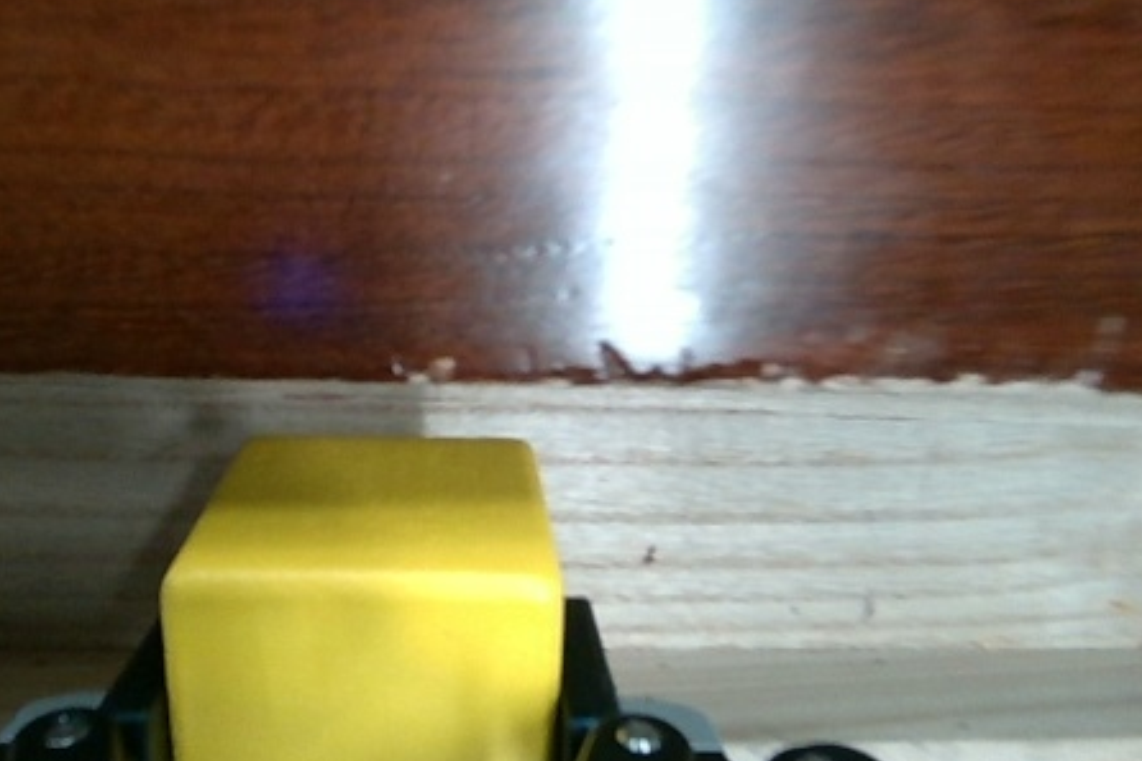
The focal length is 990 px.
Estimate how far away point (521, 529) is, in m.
0.136
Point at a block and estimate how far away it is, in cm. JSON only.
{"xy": [362, 600], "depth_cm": 12.1}
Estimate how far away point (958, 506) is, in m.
0.239
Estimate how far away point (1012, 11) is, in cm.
13.2
